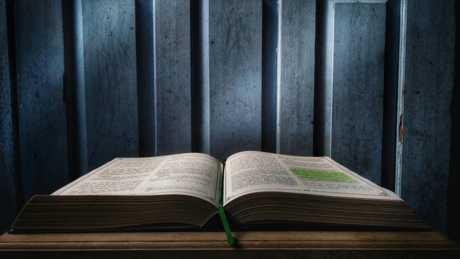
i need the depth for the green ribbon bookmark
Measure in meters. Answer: ~0.298m
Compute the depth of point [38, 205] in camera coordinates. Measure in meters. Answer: ~0.300m
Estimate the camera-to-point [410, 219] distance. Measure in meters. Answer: ~0.297m
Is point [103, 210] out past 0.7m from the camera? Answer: no
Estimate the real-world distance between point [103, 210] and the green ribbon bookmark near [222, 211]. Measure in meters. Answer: ~0.103m
